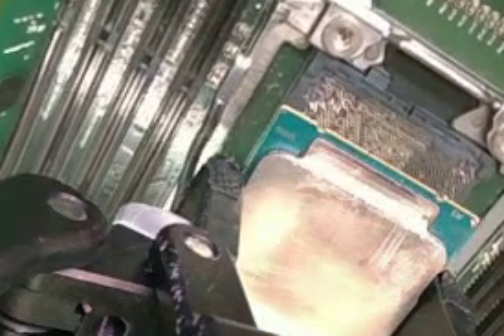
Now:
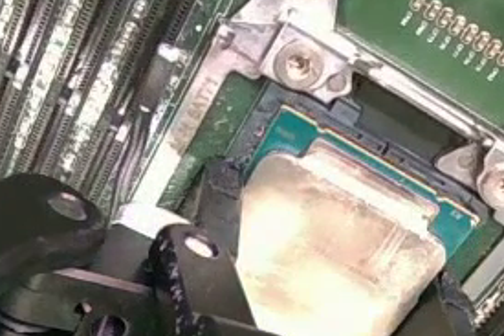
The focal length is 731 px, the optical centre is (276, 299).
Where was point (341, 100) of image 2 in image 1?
[375, 68]
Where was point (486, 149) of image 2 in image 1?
[495, 111]
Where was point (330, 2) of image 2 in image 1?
out of view
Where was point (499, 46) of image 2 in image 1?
out of view
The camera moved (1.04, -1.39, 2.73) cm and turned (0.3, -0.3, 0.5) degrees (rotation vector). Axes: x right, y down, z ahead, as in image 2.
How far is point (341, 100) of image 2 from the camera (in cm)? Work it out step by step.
Same point in image 1: (375, 68)
Lens distortion: small
Corrected for the turn = (375, 68) rotated by (-0.3, 0.3, -0.5) degrees = (377, 71)
Disparity in x = 377 - 341 = 36 px
Pixels from centre = 377 - 276 = 101 px
Depth = (focal length × move right - pixels from centre × move ahead) / disparity = (731 × 1.04 - 101 × 2.73) / 36 = (760.24 - 275.73) / 36 = 484.51 / 36 = 13.5 cm
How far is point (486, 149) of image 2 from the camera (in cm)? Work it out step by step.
Same point in image 1: (495, 111)
Lens distortion: small
Corrected for the turn = (495, 111) rotated by (-0.3, 0.3, -0.5) degrees = (497, 113)
Disparity in y = 113 - 149 = -36 px
Pixels from centre = 113 - 299 = -186 px
Depth = (focal length × move down - pixels from centre × move ahead) / disparity = (731 × (-1.39) - (-186) × 2.73) / (-36) = (-1016.09 - (-507.78)) / (-36) = -508.31 / (-36) = 14.1 cm
